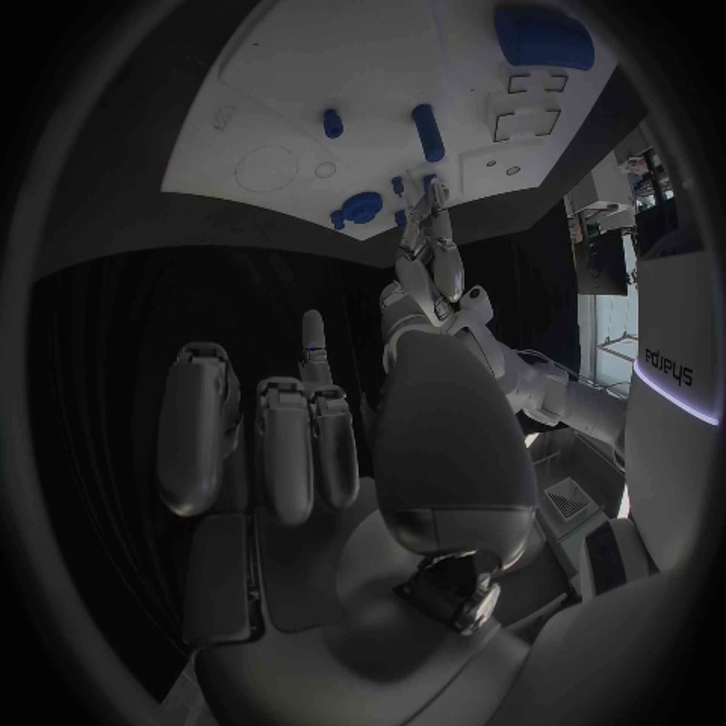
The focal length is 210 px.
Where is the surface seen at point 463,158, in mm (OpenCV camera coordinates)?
(129, -201, 181)

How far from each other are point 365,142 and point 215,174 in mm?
138

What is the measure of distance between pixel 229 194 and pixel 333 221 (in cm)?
16.0

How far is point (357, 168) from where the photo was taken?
0.190 metres

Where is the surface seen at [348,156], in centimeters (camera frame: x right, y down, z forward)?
(-0.9, -15.6, 15.4)

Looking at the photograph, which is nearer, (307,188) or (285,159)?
(285,159)

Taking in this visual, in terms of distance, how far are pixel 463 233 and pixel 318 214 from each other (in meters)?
0.459

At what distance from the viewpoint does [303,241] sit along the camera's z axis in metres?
0.353

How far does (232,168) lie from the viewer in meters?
0.129

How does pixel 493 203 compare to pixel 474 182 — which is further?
pixel 493 203

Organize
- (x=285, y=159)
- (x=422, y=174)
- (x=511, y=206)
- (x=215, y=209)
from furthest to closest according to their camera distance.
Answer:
(x=511, y=206), (x=422, y=174), (x=215, y=209), (x=285, y=159)

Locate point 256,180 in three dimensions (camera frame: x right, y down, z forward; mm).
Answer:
(-103, -148, 158)

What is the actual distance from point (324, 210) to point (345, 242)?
175 mm

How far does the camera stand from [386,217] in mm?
338

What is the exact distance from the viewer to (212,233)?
0.706 ft

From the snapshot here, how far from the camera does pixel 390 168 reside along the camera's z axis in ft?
0.656

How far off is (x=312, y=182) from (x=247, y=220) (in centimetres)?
10.2

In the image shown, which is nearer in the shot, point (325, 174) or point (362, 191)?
point (325, 174)

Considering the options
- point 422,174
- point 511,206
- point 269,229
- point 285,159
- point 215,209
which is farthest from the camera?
point 511,206

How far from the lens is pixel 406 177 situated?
22.3cm

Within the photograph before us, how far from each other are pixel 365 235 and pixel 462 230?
295mm

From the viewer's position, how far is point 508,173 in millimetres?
195

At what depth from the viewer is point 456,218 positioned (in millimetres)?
391
